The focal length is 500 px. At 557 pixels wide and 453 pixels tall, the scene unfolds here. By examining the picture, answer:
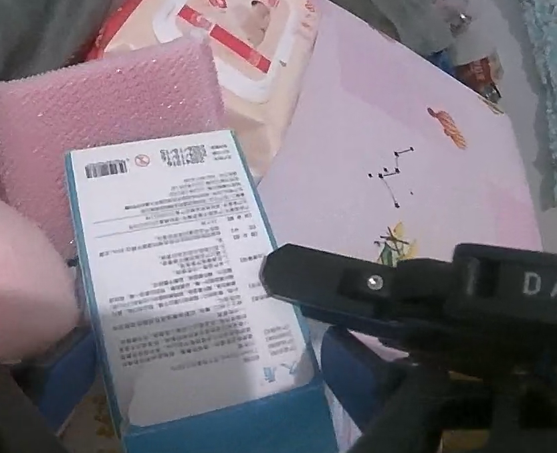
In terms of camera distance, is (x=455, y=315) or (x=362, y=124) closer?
(x=455, y=315)

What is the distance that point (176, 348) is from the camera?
14.5 centimetres

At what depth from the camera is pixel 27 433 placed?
0.07 m

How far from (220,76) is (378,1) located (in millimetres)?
1469

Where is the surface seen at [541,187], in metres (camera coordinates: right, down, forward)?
(0.721, -0.103, 1.226)

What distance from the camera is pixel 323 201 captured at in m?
0.33

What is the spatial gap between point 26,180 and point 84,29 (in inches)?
3.32

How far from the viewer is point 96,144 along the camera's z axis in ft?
0.63

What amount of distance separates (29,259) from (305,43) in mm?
232

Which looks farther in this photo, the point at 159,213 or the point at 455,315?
the point at 159,213

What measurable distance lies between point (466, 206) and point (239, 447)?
353 mm

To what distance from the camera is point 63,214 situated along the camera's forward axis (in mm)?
191

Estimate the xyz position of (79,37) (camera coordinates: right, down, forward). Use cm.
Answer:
(-9.3, -9.1, 21.3)

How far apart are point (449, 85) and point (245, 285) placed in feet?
1.47

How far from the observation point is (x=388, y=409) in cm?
8.5

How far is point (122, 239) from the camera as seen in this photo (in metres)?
0.16

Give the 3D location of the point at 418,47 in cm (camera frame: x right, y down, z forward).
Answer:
(46.5, -57.1, 150.4)

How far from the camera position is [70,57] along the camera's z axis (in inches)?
8.32

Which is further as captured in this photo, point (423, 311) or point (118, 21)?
point (118, 21)

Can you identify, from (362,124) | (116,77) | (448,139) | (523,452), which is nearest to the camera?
(523,452)

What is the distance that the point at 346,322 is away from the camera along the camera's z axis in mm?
153

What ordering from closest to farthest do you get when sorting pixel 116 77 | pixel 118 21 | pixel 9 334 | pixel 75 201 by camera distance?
pixel 9 334
pixel 75 201
pixel 116 77
pixel 118 21

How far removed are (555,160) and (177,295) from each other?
129.8cm
